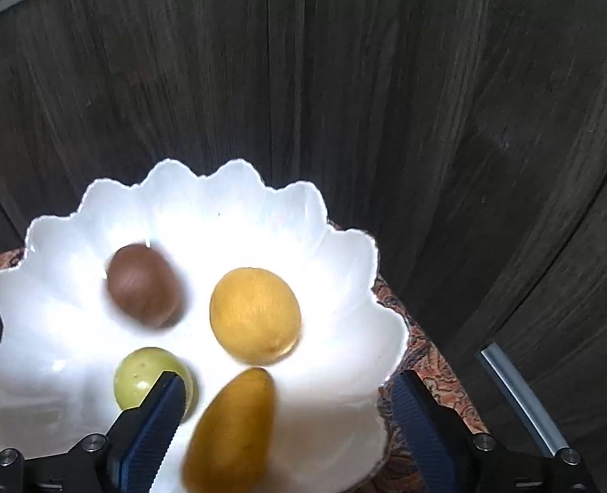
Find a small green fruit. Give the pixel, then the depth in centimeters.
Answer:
[140, 377], 15.0 centimeters

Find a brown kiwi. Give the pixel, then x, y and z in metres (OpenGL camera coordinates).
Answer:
[143, 291], at (-0.093, -0.025, -0.177)

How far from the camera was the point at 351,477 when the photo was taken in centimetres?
11.1

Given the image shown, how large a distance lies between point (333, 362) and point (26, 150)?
408mm

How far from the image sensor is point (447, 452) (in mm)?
65

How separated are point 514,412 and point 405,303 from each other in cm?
18.3

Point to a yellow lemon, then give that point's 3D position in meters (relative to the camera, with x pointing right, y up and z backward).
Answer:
[255,316], at (-0.026, -0.037, -0.173)

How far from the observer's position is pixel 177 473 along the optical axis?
147 mm

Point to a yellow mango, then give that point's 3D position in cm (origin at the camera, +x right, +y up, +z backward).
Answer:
[232,436], at (-3.2, -8.5, -12.9)

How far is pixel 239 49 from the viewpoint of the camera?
0.357m

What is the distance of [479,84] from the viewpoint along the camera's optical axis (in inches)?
7.77

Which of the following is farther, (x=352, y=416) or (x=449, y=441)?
(x=352, y=416)

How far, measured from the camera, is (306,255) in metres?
0.226

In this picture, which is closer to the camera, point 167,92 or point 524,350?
point 524,350

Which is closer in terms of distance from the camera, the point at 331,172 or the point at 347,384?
the point at 347,384

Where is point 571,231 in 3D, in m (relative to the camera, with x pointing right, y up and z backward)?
(0.183, 0.017, -0.172)

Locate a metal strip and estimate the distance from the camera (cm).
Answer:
[520,399], 24.8 cm

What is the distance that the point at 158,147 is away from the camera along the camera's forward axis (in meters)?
0.389

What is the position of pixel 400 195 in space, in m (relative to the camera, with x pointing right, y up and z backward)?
(0.100, 0.053, -0.329)

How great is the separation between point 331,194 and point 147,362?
356mm

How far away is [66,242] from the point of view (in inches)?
8.54

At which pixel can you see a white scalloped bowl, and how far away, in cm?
[229, 195], 25.3 cm

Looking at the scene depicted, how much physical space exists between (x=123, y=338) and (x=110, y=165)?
26.1 centimetres
